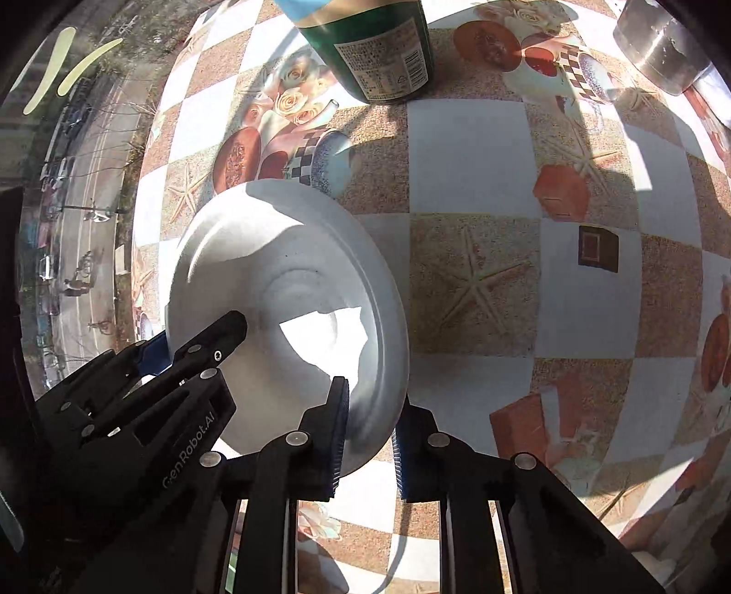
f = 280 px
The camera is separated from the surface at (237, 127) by seven inches.
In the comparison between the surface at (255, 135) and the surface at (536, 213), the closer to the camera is the surface at (536, 213).
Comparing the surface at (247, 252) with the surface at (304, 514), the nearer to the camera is the surface at (247, 252).
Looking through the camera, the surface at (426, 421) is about three inches away.
